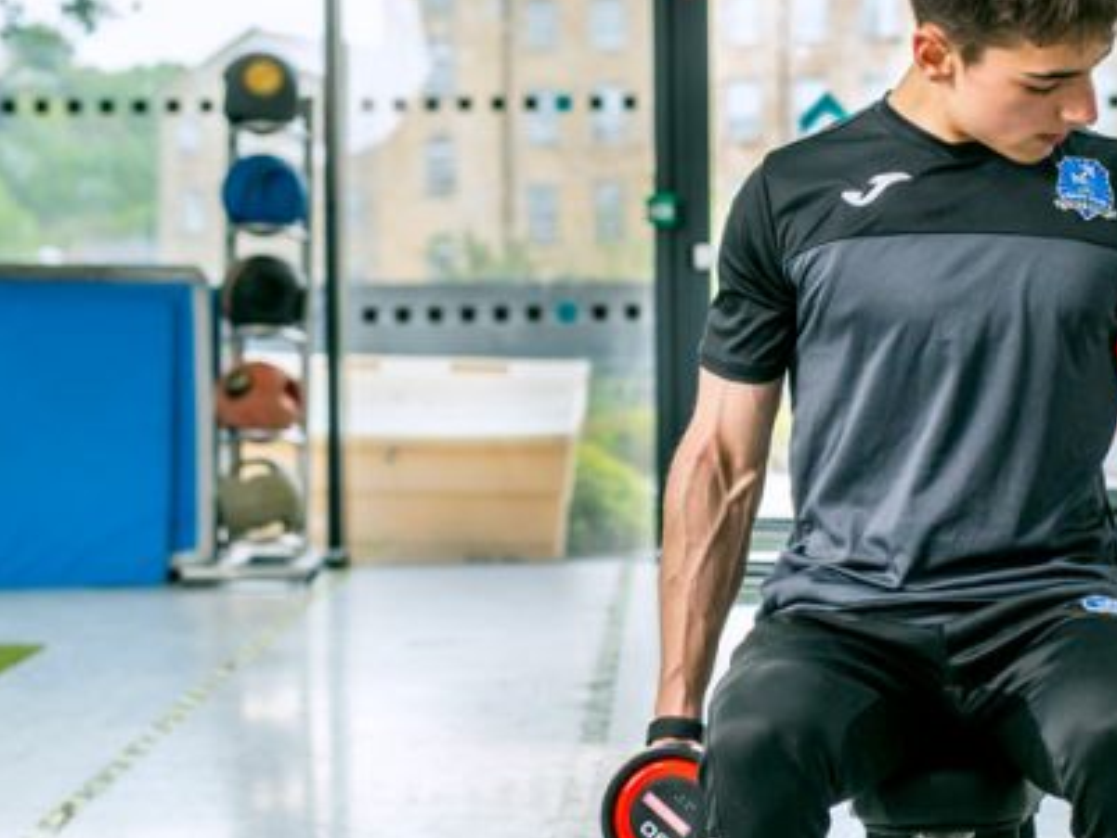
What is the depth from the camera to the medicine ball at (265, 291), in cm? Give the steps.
Opposite edges: (222, 291), (307, 291)
Real size across the line of sight ≈ 25.0 cm
Size in pixels = 307 − 222 = 85 px
Focal length ≈ 2350 px
Distance from the camera = focal length × real size ÷ size in pixels = 2350 × 25.0 ÷ 85 = 691.2 cm
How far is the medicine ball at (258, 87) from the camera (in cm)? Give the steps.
Opposite edges: (262, 51), (262, 132)
Real size across the line of sight ≈ 23.8 cm
Size in pixels = 132 − 51 = 81 px
Distance from the camera = focal length × real size ÷ size in pixels = 2350 × 23.8 ÷ 81 = 690.5 cm
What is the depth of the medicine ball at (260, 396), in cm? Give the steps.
Opposite edges: (216, 396), (305, 397)
Real size across the line of sight ≈ 26.2 cm
Size in pixels = √((305 − 216)² + (397 − 396)²) = 89 px
Distance from the camera = focal length × real size ÷ size in pixels = 2350 × 26.2 ÷ 89 = 691.8 cm
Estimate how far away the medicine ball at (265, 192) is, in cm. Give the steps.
Opposite edges: (221, 194), (308, 194)
Real size across the line of sight ≈ 25.7 cm
Size in pixels = 308 − 221 = 87 px
Distance from the camera = focal length × real size ÷ size in pixels = 2350 × 25.7 ÷ 87 = 694.2 cm
